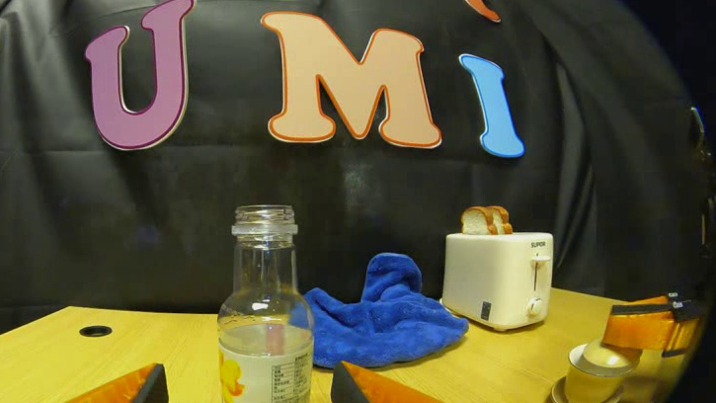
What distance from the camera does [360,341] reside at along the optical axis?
0.317m

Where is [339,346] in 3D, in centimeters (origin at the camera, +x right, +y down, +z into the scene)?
(-1.0, 17.1, 30.3)

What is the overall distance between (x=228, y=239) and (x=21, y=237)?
1.374ft

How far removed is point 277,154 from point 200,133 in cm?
13.4

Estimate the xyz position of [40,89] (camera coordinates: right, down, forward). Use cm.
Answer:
(-58.2, -29.5, 35.0)

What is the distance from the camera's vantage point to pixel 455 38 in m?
0.676

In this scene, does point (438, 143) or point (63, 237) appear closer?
point (63, 237)

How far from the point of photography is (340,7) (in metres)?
0.572

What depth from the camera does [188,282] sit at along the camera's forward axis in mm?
445

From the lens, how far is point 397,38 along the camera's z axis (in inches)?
24.04

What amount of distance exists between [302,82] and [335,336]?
0.457m

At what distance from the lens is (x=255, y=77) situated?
0.497 m

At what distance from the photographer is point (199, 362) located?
0.905 ft

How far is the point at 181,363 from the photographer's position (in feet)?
0.851

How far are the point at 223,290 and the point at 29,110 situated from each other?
1.897ft

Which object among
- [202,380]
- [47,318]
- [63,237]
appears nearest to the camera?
[202,380]

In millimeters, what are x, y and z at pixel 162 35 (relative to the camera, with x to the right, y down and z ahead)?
(-329, -384, 444)

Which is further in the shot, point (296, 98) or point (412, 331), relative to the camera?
point (296, 98)

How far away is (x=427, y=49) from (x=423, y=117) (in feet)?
0.676

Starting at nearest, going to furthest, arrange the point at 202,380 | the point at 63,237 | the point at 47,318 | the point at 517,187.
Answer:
the point at 202,380 → the point at 47,318 → the point at 63,237 → the point at 517,187

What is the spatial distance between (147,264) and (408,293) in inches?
17.09

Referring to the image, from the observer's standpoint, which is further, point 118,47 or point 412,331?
point 118,47

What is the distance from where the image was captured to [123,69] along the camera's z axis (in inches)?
16.56
